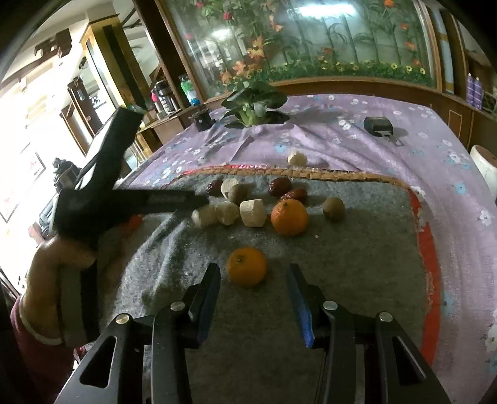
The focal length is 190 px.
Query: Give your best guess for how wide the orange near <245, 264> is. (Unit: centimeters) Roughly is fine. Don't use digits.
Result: three centimetres
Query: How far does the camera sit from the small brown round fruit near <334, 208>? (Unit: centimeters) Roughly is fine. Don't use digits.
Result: seventeen centimetres
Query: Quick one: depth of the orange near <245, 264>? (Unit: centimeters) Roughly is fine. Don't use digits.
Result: fifteen centimetres
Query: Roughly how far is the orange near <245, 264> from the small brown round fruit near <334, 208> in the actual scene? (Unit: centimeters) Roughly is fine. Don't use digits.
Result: ten centimetres
